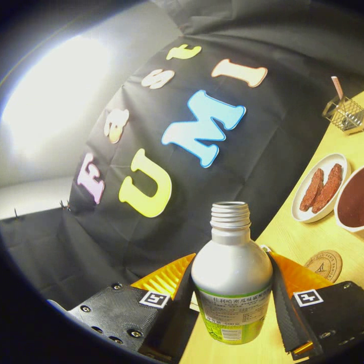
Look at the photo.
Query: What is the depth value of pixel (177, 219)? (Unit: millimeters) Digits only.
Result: 717
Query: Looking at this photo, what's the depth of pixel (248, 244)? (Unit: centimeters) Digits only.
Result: 10.0
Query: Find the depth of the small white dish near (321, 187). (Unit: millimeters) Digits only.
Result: 293
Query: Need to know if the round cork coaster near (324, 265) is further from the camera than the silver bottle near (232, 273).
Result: Yes
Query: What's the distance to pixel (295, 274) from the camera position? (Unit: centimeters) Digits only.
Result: 7.5
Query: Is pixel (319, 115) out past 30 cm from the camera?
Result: Yes
